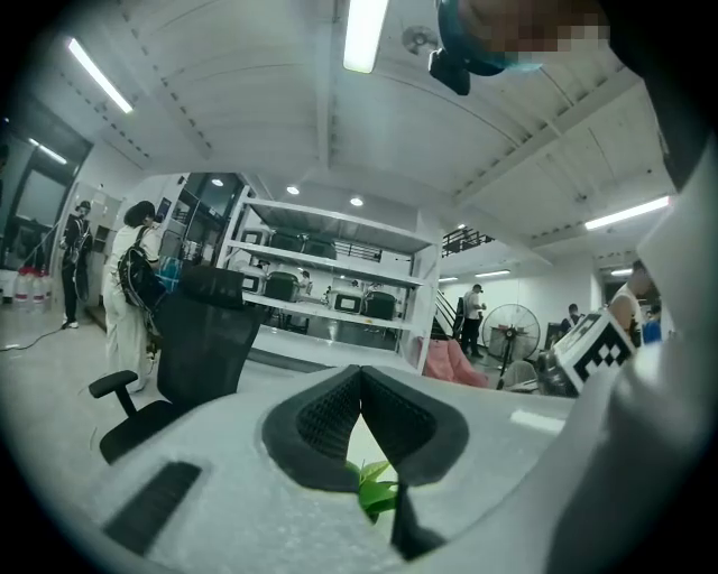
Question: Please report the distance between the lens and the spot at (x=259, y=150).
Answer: 1.80 m

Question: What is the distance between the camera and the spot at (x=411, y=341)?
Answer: 1.88 m

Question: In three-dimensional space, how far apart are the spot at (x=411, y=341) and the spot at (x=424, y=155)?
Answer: 2.23 m

